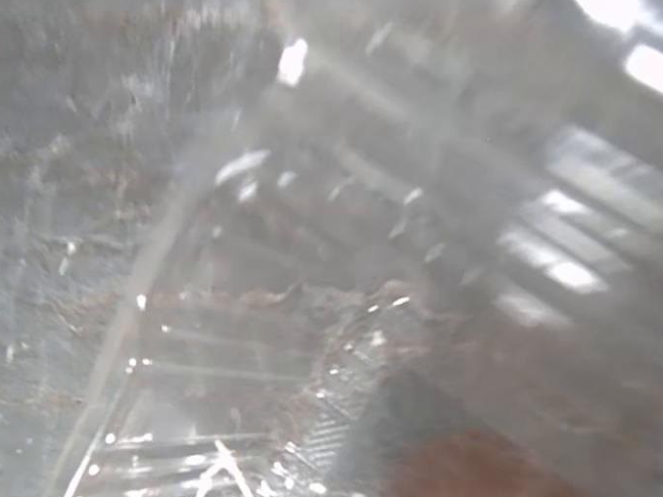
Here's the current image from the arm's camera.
Is the point at (304, 176) farther from the camera than the point at (586, 80)? Answer yes or no.
yes
distance the point at (304, 176) and the point at (54, 419)
0.088 meters
Measured from the camera, is the point at (509, 464) farther than the point at (348, 114)? Answer yes or no.
no
Estimate how far from the lens the point at (54, 419) is.
0.170 meters
Can you tell how far the point at (19, 392) is from the camera?
0.176 meters
What depth would a depth sensor at the camera report for the point at (641, 204)?
0.125 meters
What is the Euclidean distance between the point at (348, 114) and the point at (586, 80)?
0.049 meters
I'm wondering how far the point at (641, 204) is from the point at (19, 392).
0.157 meters
